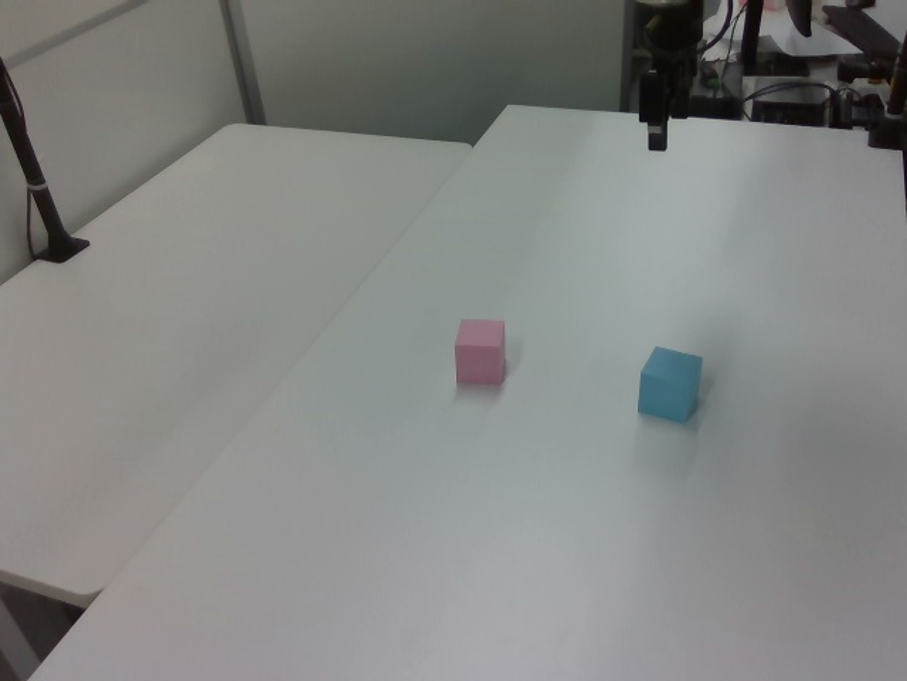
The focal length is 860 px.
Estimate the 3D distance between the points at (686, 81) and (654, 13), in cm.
12.6
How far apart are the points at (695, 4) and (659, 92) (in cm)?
10.2
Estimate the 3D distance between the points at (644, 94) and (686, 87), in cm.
12.1
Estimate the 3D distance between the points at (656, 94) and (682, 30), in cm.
7.3
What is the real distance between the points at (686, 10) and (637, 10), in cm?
5.7
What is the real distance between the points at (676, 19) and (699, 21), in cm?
3.6
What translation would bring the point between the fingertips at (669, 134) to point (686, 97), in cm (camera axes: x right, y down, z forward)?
2.3, -4.8, 0.7
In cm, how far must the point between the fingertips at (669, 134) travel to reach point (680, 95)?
5.4
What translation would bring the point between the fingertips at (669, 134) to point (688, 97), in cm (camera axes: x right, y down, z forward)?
2.5, -4.8, 0.6
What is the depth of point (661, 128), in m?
1.018
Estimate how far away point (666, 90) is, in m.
1.015
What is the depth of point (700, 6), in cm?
96.5
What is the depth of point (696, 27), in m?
0.971
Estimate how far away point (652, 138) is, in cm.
102.8
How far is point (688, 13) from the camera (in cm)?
95.5
